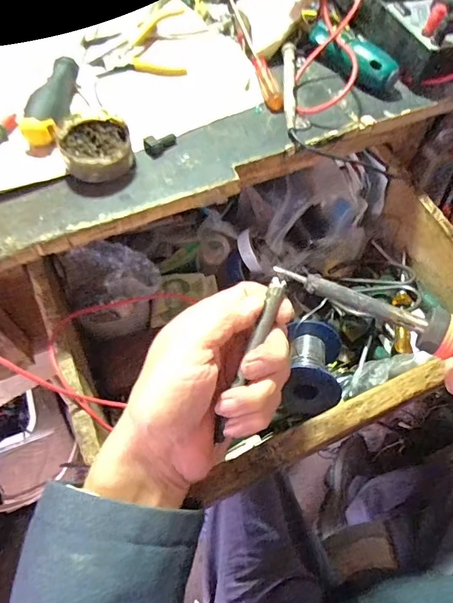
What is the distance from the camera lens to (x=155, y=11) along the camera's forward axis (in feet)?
1.40

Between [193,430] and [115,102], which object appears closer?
[193,430]

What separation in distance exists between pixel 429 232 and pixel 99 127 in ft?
1.10

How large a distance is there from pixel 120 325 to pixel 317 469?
2.779ft

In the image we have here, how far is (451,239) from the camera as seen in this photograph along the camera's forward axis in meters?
0.42

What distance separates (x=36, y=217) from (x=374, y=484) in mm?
728

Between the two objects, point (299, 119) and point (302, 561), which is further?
point (302, 561)

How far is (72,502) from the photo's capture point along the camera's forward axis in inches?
9.49

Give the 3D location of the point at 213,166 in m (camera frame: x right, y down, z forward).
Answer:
(-0.010, -0.108, 0.339)

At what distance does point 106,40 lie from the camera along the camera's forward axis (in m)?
0.41

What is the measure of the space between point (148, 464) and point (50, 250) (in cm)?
16.9

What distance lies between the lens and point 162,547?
24.2 centimetres

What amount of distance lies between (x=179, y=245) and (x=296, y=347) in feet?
0.55

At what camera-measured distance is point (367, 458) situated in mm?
952

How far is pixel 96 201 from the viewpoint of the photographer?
0.32m

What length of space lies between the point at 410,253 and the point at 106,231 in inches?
13.16

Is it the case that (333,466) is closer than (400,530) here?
No

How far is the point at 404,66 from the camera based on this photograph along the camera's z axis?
1.279 feet

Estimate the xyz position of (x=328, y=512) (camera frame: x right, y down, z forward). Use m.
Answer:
(0.201, 0.414, 0.828)

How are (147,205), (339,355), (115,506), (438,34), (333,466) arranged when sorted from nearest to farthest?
(115,506) < (147,205) < (438,34) < (339,355) < (333,466)

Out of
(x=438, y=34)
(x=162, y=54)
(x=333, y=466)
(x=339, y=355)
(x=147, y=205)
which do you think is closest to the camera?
(x=147, y=205)

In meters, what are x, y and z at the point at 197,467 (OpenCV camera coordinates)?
(-0.018, 0.103, 0.262)

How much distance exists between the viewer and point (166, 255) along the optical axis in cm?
46.9
